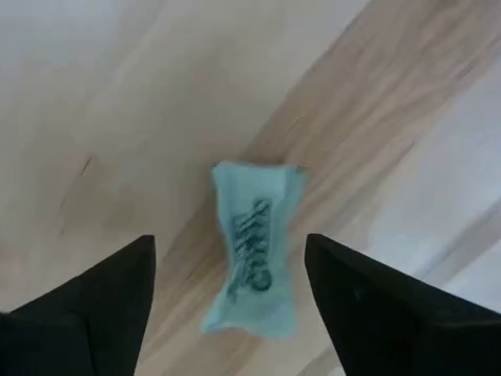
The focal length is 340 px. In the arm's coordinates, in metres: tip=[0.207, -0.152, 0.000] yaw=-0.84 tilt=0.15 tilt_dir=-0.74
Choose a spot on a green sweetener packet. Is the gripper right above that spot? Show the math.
Green sweetener packet: at (254, 251)
Going straight down, the gripper lands at: (225, 230)
Offset right in the image ≈ 0.010 m
Offset up in the image ≈ -0.008 m
Image right, in the arm's axes = (cos(yaw), sin(yaw)) = (cos(-0.84), sin(-0.84)) = (0.667, -0.745)
Image up, in the arm's axes = (-sin(yaw), cos(yaw)) = (0.745, 0.667)
Move = offset right * image right + offset up * image up = 0.010 * (0.667, -0.745) + (-0.008) * (0.745, 0.667) = (0.001, -0.013) m
New position = tip + move = (0.207, -0.152) + (0.001, -0.013) = (0.208, -0.165) m
Distance to move = sqrt(0.001^2 + (-0.013)^2) = 0.013 m
Lined up (within 0.02 m)? 0.013 < 0.02, so yes
